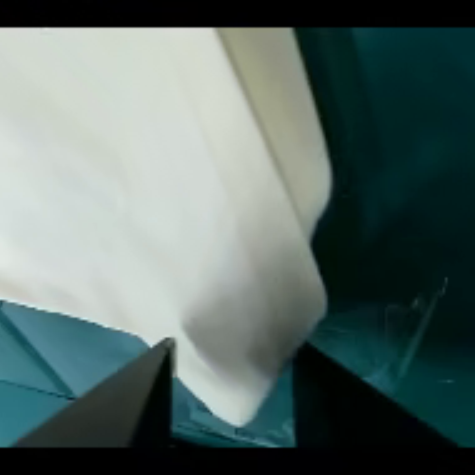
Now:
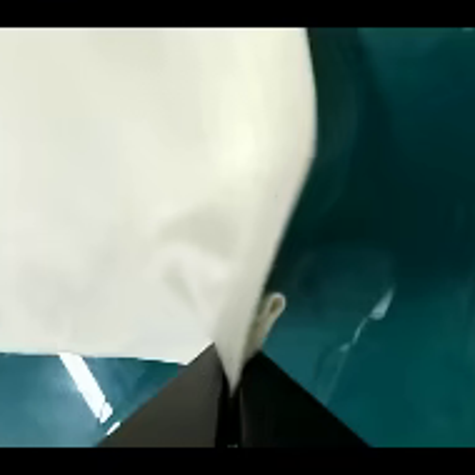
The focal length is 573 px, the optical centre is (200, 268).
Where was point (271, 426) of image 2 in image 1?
on the gripper
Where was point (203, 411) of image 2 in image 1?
on the gripper
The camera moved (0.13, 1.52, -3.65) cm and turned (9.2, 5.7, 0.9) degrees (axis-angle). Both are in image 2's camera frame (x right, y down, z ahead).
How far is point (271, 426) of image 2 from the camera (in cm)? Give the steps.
Match in image 1: it moves with the camera, so can't triangulate
Depth by eye ≈ 11.5 cm
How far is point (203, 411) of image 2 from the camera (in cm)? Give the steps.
Match in image 1: it moves with the camera, so can't triangulate
Depth by eye ≈ 11.7 cm
